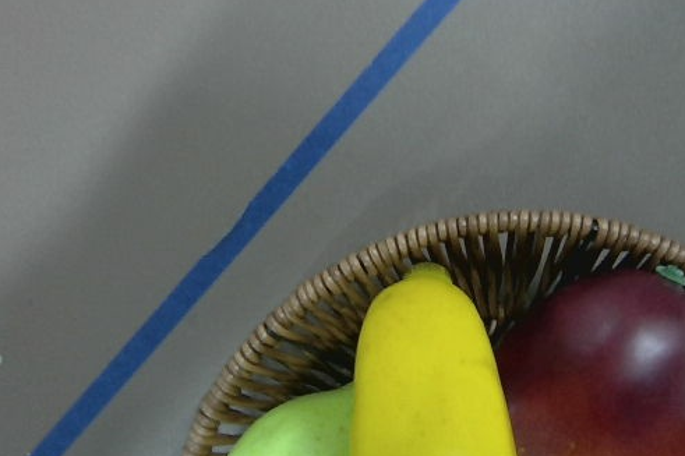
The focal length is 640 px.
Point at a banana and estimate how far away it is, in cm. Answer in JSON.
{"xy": [431, 438], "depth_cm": 12.9}
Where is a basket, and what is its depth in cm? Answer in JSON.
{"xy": [507, 257], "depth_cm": 21.8}
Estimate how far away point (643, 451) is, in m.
0.175
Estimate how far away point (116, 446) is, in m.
0.254
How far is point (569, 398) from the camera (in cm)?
17.8
